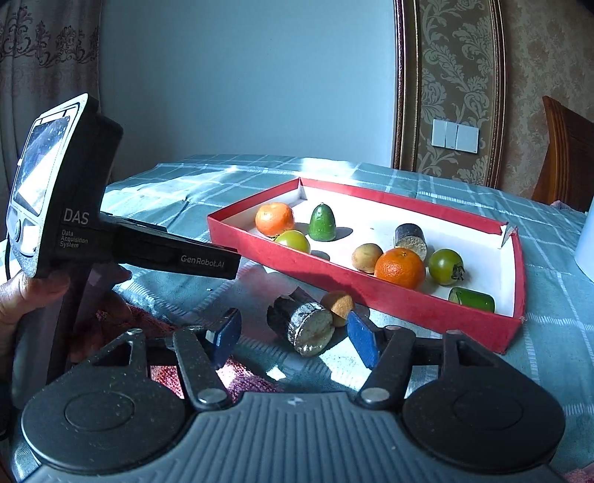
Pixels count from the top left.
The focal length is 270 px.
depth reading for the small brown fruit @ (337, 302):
190 millimetres
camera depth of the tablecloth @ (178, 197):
463 millimetres
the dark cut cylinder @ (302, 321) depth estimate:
158 millimetres
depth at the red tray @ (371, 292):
201 millimetres
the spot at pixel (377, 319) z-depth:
200 millimetres
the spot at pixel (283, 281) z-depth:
247 millimetres
